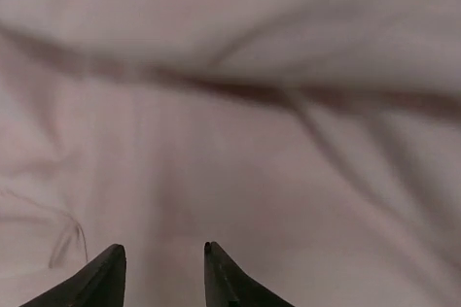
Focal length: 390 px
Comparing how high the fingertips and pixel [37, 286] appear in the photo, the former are higher.
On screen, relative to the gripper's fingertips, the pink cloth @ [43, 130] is higher.
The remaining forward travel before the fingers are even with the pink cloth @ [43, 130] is 3.9 inches.
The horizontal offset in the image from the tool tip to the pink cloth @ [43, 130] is 3.0 inches to the left.
